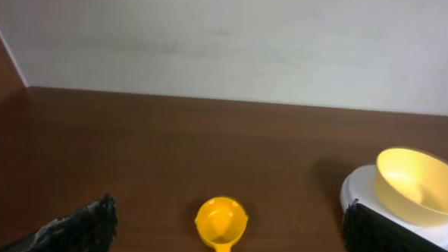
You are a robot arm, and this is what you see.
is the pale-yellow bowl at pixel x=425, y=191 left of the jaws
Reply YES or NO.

NO.

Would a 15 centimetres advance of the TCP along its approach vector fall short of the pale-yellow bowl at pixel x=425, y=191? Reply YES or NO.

YES.

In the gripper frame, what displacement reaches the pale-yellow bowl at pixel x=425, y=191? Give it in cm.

Right by 29.0 centimetres / down by 17.8 centimetres / forward by 21.9 centimetres.

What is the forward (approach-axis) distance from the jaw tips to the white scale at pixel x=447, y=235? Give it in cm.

15.4 centimetres.

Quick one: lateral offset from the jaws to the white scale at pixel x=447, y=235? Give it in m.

Right by 0.278 metres.

